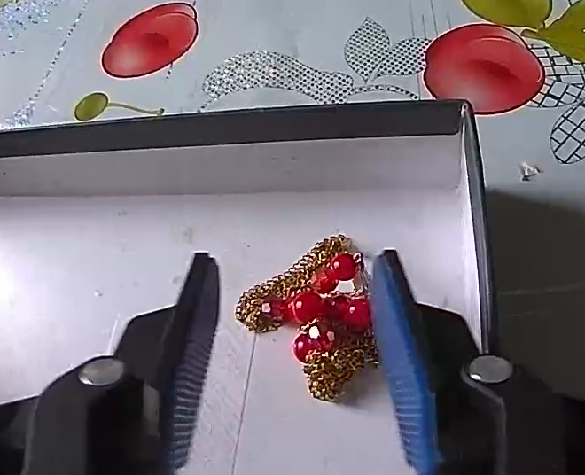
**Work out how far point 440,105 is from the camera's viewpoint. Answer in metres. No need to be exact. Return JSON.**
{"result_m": 0.15}

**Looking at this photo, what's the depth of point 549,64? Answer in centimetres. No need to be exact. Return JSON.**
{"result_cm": 20}

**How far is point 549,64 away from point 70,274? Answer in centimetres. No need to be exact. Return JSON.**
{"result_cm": 21}

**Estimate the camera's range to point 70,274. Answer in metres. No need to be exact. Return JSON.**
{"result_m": 0.19}

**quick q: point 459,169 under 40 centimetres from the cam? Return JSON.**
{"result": true}

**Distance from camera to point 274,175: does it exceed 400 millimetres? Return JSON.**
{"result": false}

